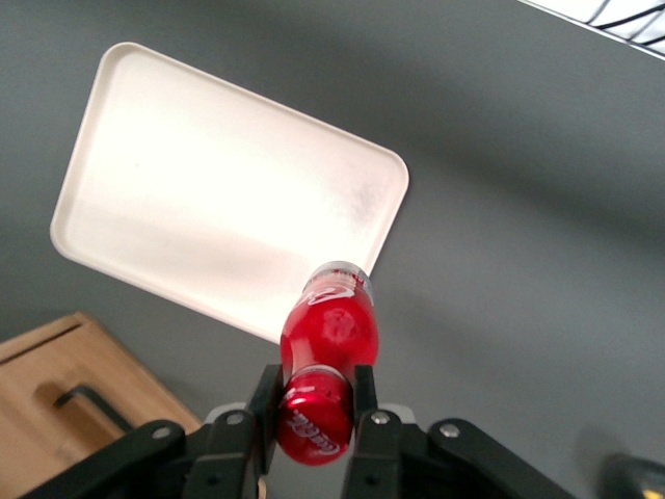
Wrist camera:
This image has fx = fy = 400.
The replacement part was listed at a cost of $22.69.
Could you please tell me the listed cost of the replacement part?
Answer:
$22.69
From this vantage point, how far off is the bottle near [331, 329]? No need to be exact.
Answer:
approximately 179 millimetres
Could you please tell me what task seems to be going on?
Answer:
The gripper seems to be moving a red bottle to or from a pale tray.
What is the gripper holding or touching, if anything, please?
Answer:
A red bottle
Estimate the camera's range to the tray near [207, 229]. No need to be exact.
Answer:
approximately 491 millimetres
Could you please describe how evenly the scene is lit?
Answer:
Unevenly, with bright areas and soft shadows
